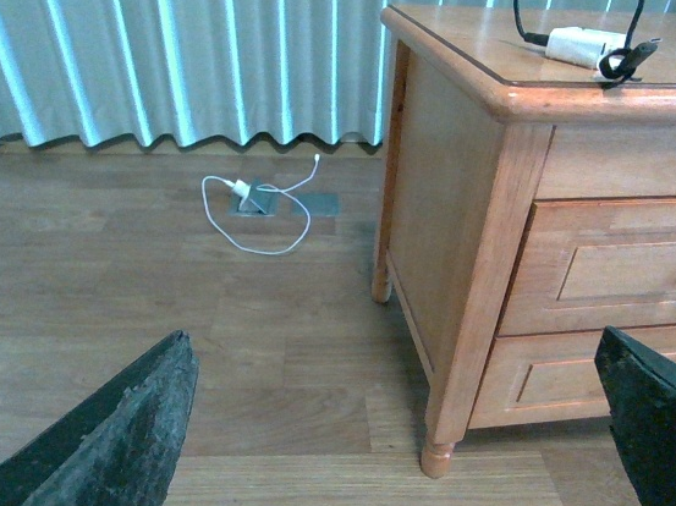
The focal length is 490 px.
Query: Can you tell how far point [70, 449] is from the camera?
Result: 6.8cm
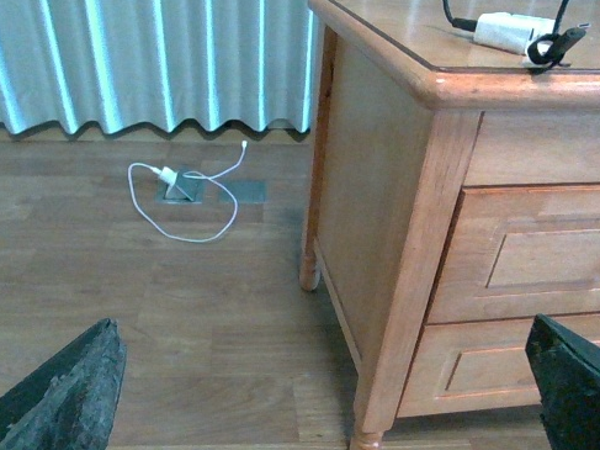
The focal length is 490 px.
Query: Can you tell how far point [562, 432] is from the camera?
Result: 9.0cm
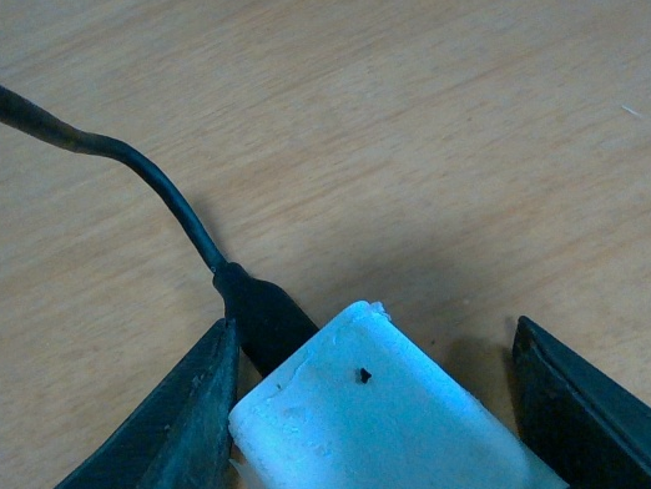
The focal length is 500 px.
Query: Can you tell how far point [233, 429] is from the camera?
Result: 8.6cm
